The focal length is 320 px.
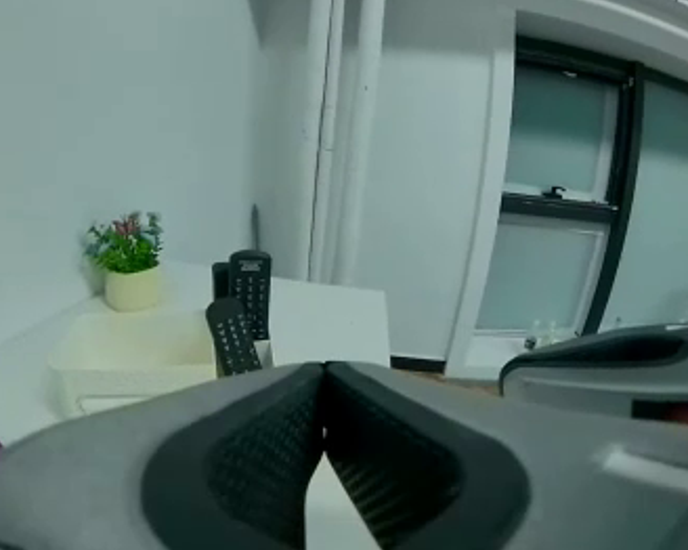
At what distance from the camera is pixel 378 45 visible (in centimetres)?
95.0

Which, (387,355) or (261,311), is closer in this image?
(261,311)

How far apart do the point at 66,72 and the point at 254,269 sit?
503 mm

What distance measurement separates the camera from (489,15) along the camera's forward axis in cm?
101.4

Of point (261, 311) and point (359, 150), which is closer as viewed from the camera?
point (261, 311)

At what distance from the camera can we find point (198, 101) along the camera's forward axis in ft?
2.62

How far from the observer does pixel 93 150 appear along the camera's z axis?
482mm

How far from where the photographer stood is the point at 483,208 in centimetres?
134.4

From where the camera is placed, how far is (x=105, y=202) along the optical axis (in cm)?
55.5

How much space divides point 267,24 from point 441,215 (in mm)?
1161

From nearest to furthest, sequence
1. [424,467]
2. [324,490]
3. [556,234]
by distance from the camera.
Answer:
[424,467]
[324,490]
[556,234]

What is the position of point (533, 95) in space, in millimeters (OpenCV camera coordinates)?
(1072, -941, 1425)

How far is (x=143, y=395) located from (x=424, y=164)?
1.29m

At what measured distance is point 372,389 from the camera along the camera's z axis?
0.10 metres

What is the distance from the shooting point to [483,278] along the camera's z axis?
1470mm

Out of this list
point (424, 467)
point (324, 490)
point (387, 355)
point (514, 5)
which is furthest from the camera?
point (514, 5)

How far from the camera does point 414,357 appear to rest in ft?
5.49

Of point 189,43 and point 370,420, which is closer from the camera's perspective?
point 370,420

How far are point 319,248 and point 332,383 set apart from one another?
1.17 meters

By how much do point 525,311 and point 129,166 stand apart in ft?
6.95

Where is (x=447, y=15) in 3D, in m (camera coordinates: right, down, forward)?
(0.465, -1.070, 1.030)

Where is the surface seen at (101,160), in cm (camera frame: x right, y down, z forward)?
(-49.6, -21.6, 51.2)

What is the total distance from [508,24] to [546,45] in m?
0.46
